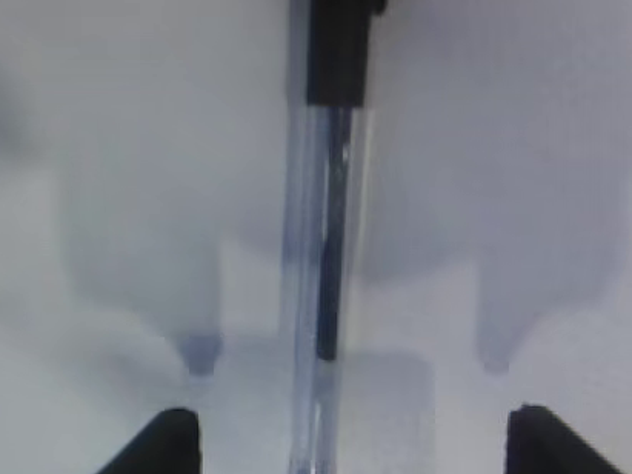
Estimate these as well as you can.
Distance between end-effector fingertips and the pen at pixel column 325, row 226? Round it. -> Close to 4 cm.
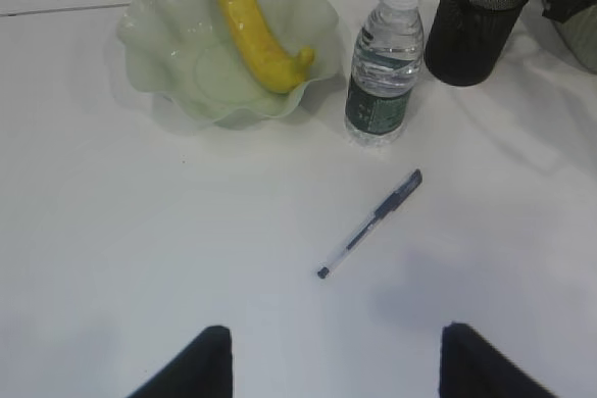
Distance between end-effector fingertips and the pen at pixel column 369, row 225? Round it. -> Close to 36 cm.
